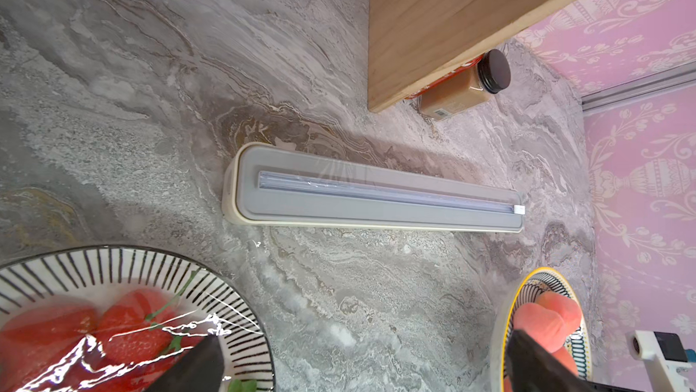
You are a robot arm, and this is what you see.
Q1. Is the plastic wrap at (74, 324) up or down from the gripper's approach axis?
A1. down

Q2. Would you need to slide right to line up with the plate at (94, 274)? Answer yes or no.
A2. no

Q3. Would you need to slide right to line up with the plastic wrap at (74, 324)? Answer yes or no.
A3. no

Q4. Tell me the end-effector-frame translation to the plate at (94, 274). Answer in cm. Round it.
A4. 17 cm left, 4 cm down, 7 cm forward

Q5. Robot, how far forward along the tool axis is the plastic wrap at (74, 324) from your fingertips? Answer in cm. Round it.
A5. 5 cm

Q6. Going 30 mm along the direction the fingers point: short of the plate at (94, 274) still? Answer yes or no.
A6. yes

